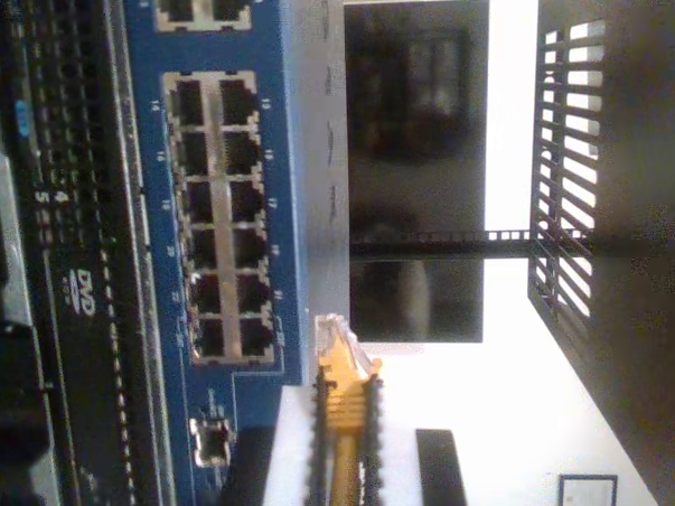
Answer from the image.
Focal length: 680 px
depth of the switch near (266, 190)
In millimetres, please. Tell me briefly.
199 mm, roughly.

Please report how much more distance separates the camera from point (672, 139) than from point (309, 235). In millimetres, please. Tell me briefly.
That's about 74 mm.

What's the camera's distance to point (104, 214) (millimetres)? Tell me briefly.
The depth is 192 mm.

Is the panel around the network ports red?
No, it's blue.

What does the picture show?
A gripper with black ridged fingers holds a yellow-orange cable connector near a blue panel of network ports, beside a black device marked DVD.

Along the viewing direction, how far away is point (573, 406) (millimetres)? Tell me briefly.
Point (573, 406) sits about 3435 mm away.

